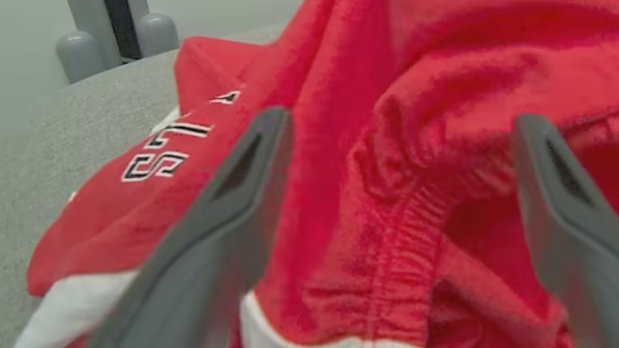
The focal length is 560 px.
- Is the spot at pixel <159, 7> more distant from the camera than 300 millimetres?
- Yes
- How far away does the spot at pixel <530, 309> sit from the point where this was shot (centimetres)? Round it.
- I'd estimate 14 centimetres.
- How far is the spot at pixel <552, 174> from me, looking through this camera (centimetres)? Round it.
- 8 centimetres, roughly.
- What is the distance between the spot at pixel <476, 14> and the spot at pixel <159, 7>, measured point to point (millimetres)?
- Close to 565 millimetres.
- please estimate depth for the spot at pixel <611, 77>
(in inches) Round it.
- About 5 inches from the camera.
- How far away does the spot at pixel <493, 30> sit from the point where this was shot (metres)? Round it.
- It's 0.13 metres away.
